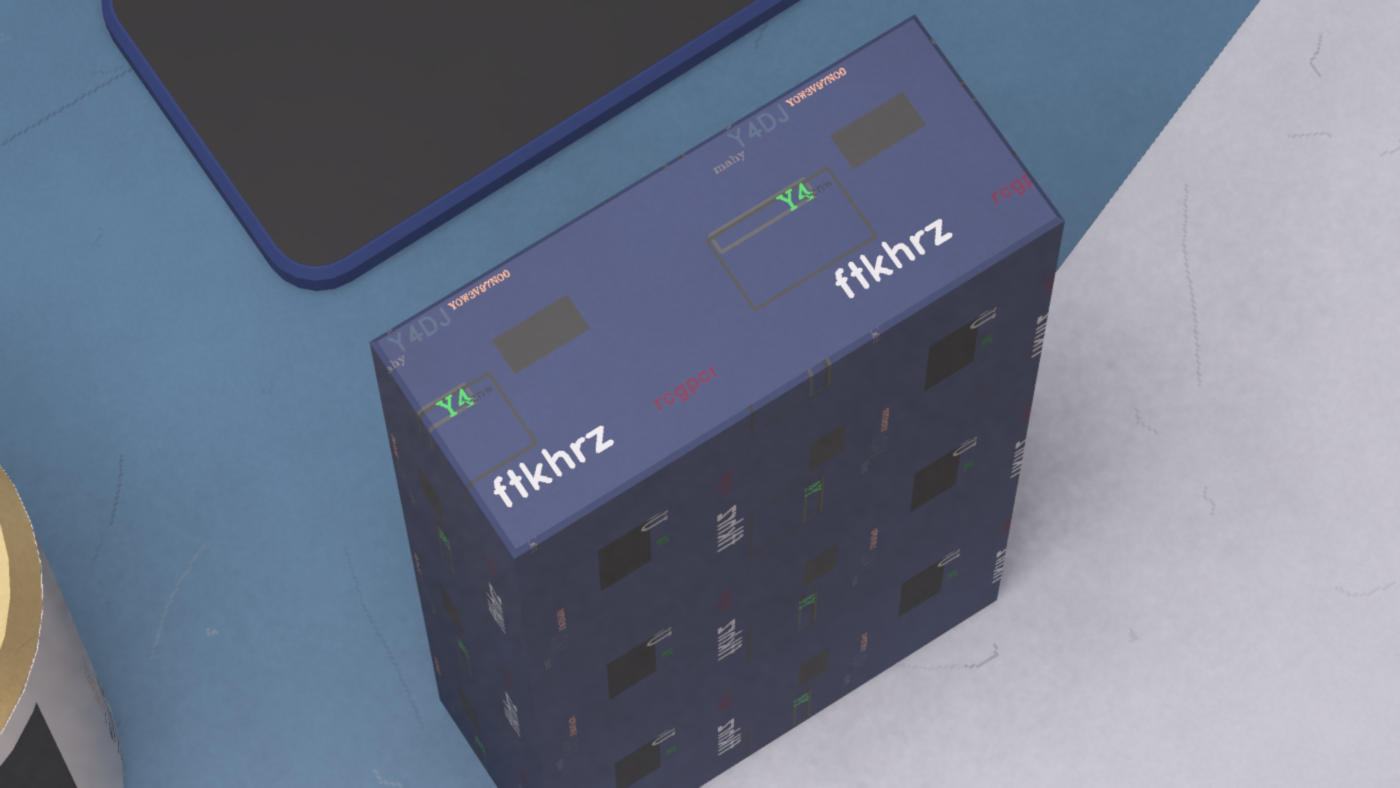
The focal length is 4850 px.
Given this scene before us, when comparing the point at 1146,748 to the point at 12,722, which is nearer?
the point at 12,722

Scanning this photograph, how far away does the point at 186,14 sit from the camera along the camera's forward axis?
84.0cm

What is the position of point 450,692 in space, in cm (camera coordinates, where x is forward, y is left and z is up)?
(78.6, 4.0, -4.8)

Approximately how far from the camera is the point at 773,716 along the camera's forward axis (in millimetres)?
789

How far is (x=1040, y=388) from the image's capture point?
826 millimetres

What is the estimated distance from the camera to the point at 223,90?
835mm

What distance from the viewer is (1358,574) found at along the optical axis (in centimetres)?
81.4

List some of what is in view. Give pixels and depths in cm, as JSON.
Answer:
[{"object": "box", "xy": [727, 430], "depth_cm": 64.2}]

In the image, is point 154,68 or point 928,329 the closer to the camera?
point 928,329

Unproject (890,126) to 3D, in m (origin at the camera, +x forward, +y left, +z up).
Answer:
(0.655, -0.026, 0.036)

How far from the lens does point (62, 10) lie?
850mm

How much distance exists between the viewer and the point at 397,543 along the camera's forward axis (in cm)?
81.6

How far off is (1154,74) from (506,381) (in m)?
0.23

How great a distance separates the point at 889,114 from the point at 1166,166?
7.56 inches

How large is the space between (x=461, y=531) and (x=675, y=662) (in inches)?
2.72

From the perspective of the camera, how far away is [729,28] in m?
0.84

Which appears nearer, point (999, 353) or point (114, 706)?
point (999, 353)
